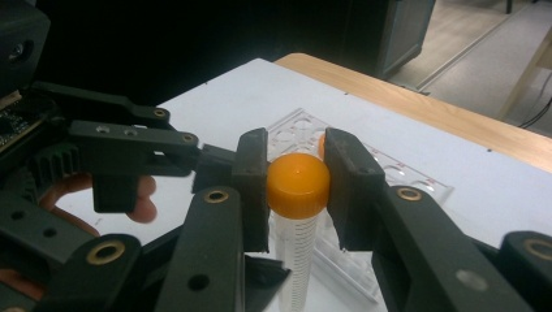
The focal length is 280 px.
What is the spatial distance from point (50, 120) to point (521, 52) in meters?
2.79

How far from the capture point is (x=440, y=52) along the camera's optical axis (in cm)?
209.6

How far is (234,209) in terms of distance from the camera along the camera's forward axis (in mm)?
65

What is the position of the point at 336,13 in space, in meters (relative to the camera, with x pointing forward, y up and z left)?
(1.267, 0.640, -0.273)

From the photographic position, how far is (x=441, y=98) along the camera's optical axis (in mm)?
1661

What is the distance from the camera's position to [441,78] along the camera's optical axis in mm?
1824

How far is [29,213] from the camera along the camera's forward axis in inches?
3.03

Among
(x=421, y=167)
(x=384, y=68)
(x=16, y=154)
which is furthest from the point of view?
(x=384, y=68)

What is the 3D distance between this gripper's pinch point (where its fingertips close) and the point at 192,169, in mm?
46

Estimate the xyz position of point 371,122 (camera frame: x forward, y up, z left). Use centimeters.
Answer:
(38.3, 4.5, -13.0)

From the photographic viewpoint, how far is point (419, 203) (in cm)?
7.0

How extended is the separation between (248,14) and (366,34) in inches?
23.62

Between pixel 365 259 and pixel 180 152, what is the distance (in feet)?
0.57

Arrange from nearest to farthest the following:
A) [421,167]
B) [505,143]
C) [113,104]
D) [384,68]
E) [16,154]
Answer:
[16,154] → [113,104] → [421,167] → [505,143] → [384,68]

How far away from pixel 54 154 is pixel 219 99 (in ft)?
1.17

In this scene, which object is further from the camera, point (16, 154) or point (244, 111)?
point (244, 111)

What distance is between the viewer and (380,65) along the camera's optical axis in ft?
4.91

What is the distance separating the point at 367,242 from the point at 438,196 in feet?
0.49

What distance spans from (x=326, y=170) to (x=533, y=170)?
337 mm

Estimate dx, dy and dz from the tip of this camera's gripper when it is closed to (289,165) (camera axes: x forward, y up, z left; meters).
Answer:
(-0.018, 0.003, 0.004)

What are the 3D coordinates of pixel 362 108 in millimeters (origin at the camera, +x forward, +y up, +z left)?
(408, 68, -125)

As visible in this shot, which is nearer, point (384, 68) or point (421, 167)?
point (421, 167)

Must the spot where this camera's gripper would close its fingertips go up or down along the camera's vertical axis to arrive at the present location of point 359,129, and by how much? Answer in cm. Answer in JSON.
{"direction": "up", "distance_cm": 4.2}

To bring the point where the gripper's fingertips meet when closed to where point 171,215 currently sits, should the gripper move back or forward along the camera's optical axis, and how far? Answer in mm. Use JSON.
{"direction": "forward", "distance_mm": 177}

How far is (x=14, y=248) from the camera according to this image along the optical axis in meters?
0.07

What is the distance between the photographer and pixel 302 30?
4.490 ft

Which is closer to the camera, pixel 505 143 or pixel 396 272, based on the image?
pixel 396 272
